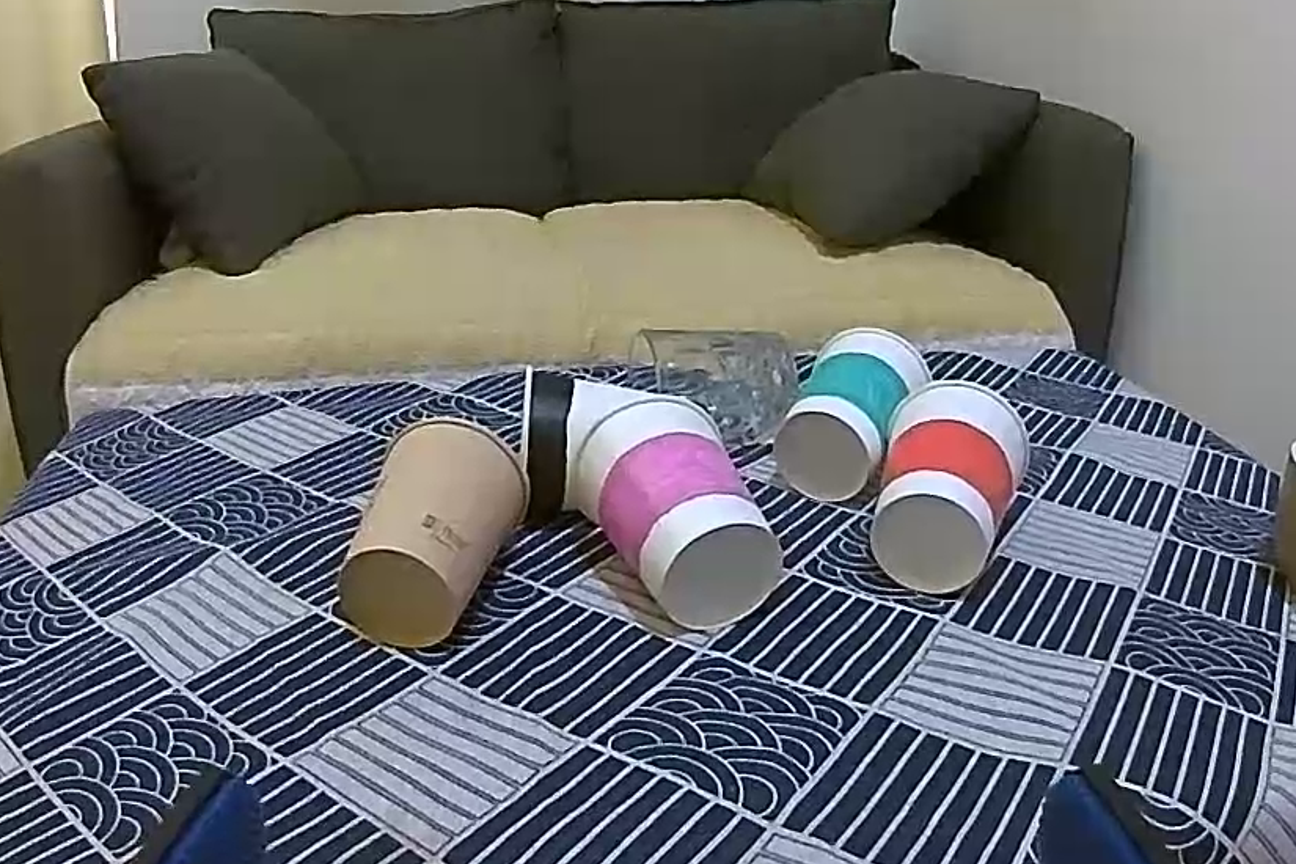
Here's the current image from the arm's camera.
To slide the brown paper cup near (432,531) away from the centre of the photo, which side of it should I push, left or right?
right
Which side of the frame, right or left, would you cut away to lose the brown paper cup near (432,531) while keeping the red-banded cup near (951,489)?
left
Suppose the black cup near (547,439) gets carried past the red-banded cup near (951,489) to its far side. Would it go right or left across the image?
right
